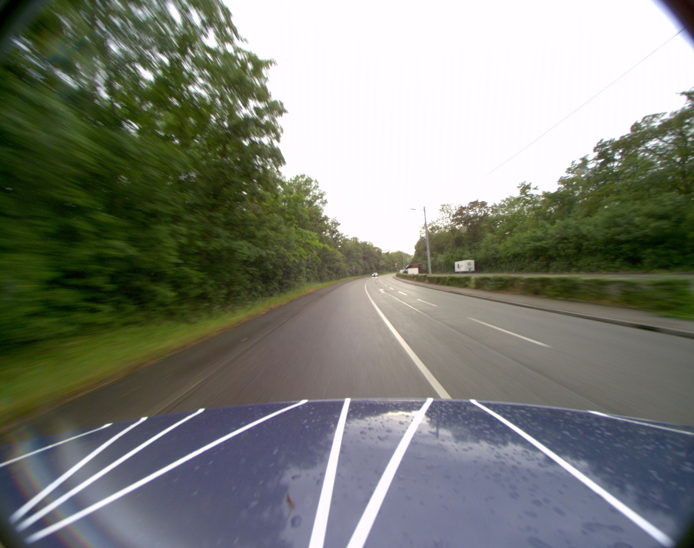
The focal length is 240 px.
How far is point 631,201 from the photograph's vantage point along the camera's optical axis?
25.1m

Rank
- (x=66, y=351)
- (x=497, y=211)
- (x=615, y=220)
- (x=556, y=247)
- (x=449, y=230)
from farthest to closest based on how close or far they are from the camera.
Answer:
(x=449, y=230), (x=497, y=211), (x=556, y=247), (x=615, y=220), (x=66, y=351)

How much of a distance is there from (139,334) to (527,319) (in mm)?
12189

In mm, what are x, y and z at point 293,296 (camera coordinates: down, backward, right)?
(1240, -15344, -3436)

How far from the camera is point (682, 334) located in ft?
17.4

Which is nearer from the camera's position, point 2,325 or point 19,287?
point 2,325

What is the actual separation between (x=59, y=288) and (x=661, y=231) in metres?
34.6

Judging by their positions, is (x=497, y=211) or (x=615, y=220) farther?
(x=497, y=211)

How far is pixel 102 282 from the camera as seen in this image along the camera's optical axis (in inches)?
280

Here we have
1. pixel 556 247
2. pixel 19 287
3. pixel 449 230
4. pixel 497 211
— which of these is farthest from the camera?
pixel 449 230

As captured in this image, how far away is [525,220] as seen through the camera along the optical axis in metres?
52.2

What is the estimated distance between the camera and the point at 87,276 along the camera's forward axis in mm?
5623

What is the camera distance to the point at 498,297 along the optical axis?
502 inches

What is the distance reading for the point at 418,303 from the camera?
12640 mm

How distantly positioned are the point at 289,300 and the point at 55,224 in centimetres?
981

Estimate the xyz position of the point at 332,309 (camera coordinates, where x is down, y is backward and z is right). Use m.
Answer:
(1.57, -11.49, -0.73)

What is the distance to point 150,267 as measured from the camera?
7808mm

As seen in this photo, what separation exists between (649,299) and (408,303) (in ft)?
26.0

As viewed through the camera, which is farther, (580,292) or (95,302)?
(580,292)

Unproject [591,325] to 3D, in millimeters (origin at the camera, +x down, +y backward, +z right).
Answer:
(1396, -6963, 6950)

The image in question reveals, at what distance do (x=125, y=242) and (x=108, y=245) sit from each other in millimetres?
663

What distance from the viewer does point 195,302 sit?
10273 millimetres

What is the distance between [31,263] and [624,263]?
37.0m
